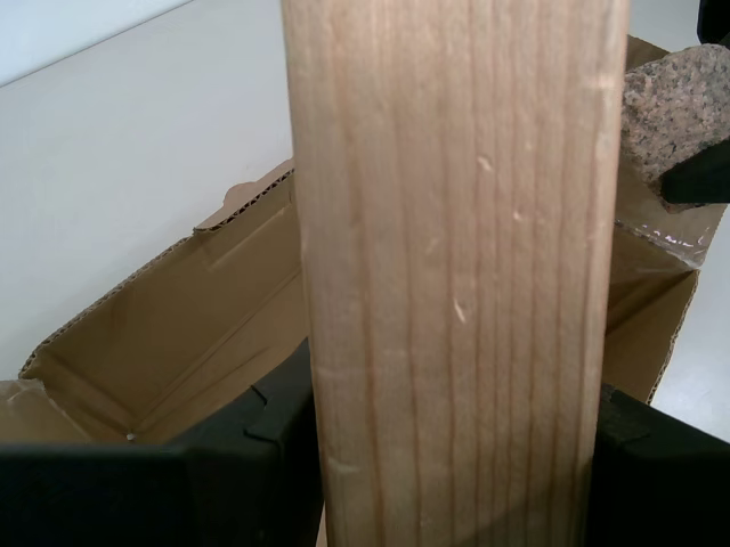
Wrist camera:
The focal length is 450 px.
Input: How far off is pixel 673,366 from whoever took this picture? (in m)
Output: 0.319 metres
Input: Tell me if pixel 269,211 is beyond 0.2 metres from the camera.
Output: Yes
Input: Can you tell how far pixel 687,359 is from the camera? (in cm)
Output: 32.3 centimetres
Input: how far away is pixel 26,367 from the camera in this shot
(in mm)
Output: 164 millimetres
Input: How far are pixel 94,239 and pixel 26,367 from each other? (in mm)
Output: 180 millimetres
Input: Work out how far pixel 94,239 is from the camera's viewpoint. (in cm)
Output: 31.8 centimetres
